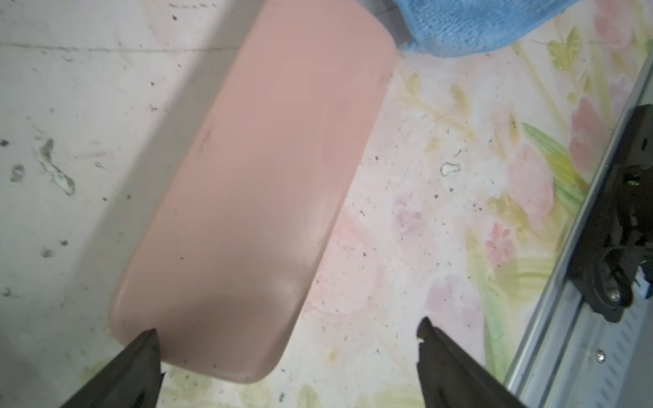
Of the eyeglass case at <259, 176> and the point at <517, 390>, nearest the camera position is the eyeglass case at <259, 176>.
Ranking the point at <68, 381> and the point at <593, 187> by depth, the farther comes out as the point at <593, 187>.
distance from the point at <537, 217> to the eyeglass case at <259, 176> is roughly 238 mm
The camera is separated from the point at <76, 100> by 101 mm.
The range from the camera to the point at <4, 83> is 90 mm.
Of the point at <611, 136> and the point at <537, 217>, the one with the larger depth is the point at <611, 136>.
